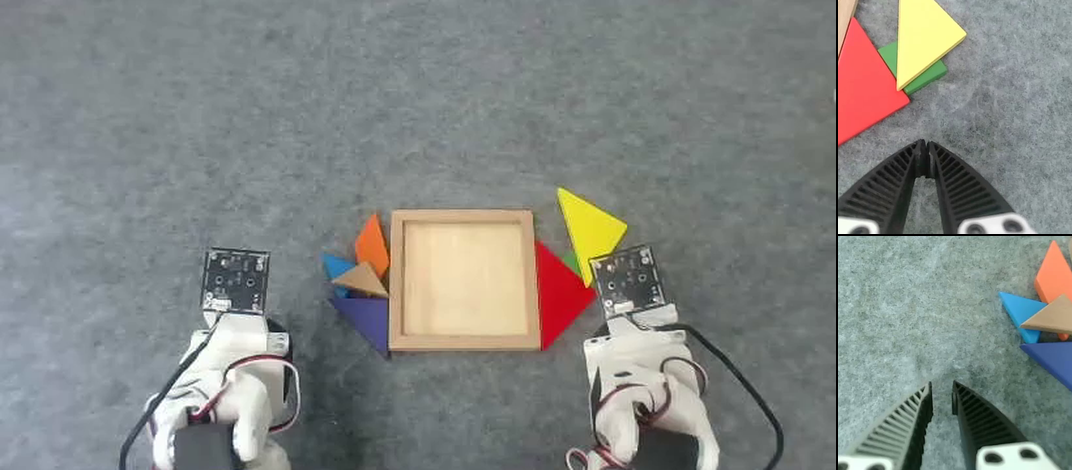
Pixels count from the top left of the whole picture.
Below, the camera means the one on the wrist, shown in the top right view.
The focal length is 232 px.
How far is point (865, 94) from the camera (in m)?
0.147
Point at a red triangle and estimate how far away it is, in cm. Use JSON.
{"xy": [858, 94], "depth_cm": 14.6}
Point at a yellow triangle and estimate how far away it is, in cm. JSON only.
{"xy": [922, 32], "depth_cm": 16.6}
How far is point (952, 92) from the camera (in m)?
0.174
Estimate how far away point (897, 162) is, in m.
0.113
